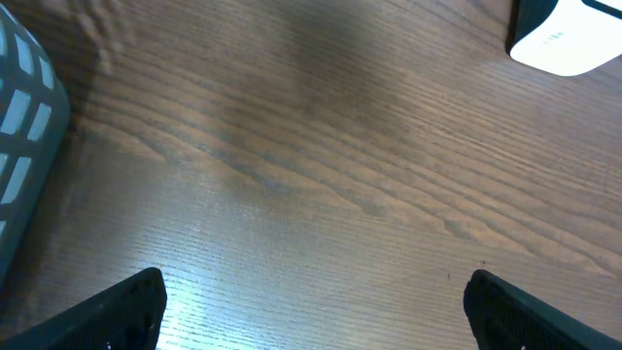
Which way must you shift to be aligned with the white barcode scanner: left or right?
Right
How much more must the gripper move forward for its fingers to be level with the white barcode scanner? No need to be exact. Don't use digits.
Two hundred thirty-three millimetres
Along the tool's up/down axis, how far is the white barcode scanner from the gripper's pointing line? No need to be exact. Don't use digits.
Fifty-nine millimetres up
